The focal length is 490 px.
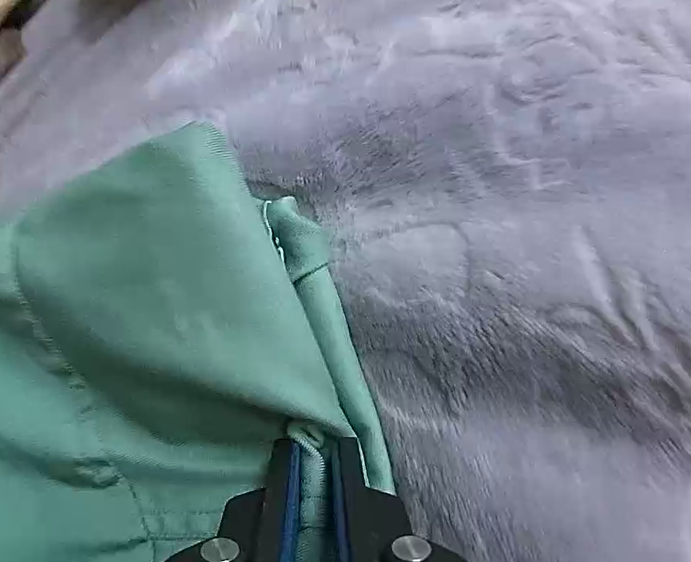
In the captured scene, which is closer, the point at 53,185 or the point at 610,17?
the point at 610,17

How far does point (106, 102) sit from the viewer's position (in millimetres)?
250

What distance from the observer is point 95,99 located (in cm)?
26.2

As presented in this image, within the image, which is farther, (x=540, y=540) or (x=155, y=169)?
(x=155, y=169)

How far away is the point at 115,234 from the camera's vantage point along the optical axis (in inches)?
5.47

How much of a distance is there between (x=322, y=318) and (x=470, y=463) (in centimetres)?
5.3

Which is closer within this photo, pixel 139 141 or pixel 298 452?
pixel 298 452

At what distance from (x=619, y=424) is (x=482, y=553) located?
44 millimetres

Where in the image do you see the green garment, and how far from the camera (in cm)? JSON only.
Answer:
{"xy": [73, 330], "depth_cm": 14.1}

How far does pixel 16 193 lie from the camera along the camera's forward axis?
0.893 feet

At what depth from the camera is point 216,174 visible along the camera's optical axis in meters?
0.131

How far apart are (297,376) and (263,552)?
4.8 centimetres

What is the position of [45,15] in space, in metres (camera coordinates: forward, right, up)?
(0.398, -0.312, 0.296)

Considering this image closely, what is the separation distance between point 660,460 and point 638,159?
0.073m

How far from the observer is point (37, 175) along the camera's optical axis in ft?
0.851

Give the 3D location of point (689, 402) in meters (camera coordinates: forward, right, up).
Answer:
(0.089, 0.079, -0.025)

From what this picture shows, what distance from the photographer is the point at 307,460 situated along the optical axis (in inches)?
4.41

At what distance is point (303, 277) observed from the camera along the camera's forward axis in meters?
0.133
